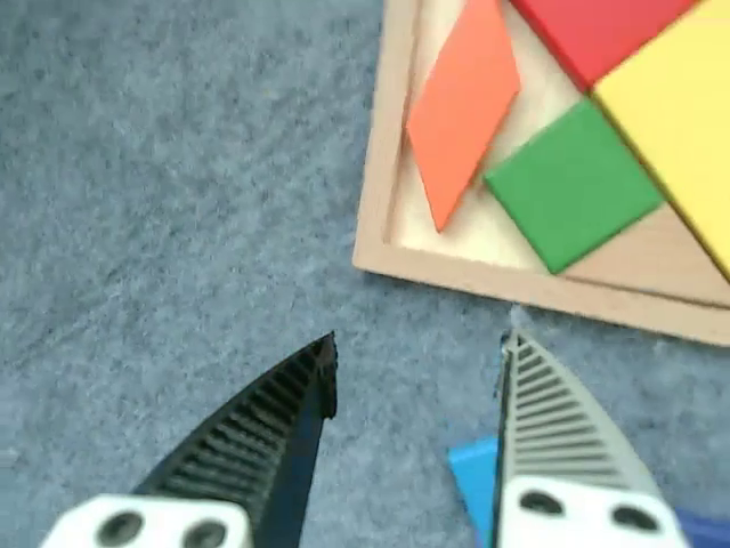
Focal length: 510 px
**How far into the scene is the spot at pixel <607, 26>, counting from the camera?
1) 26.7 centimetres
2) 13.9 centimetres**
2

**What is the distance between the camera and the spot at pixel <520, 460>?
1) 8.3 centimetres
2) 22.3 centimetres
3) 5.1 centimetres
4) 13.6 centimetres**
1

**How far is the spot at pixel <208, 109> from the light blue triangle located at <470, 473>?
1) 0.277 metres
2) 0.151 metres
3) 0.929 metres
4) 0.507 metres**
2

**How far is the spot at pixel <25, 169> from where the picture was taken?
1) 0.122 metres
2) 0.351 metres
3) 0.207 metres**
3

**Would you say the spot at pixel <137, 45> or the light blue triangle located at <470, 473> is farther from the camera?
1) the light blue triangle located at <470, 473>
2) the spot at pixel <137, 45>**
2

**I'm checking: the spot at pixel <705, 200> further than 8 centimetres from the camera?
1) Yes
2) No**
1

